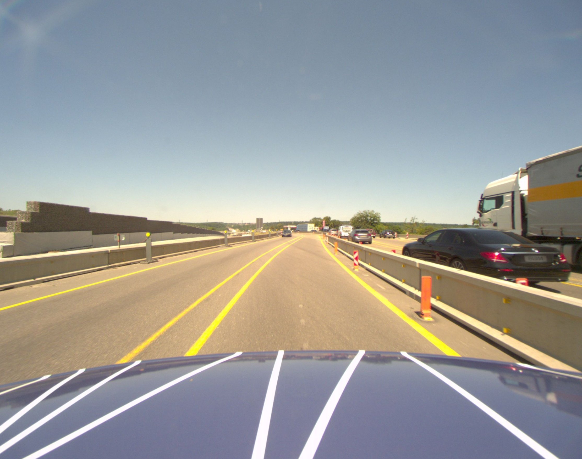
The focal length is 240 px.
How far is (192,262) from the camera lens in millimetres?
12084

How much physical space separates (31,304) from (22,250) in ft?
76.1

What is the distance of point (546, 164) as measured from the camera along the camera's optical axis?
8896mm

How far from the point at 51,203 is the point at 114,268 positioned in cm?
2290

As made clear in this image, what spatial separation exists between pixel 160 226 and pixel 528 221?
6331 cm

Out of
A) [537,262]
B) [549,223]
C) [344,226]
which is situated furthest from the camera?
[344,226]

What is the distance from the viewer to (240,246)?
22.8 metres

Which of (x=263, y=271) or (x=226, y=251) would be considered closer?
(x=263, y=271)

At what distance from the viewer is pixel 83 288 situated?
6.78m

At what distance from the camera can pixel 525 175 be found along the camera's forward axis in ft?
33.6

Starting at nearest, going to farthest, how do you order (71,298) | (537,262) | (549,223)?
(537,262) < (71,298) < (549,223)

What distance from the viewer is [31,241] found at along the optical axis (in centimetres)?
2103

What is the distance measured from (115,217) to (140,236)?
9.41 meters

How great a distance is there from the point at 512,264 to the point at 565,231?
516cm

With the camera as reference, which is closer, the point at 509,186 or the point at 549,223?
the point at 549,223

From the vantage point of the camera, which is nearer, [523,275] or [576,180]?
[523,275]

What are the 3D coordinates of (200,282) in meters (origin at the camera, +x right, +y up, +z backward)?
(-2.90, -1.69, -7.41)

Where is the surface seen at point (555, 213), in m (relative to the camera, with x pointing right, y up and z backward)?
(8.98, 0.52, -8.55)

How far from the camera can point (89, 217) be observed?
98.4 ft

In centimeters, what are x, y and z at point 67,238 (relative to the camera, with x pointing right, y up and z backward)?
(-2516, -103, -2552)

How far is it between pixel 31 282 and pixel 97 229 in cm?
3154

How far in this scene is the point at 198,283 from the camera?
7.26 m

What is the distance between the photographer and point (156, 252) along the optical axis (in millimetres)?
12605
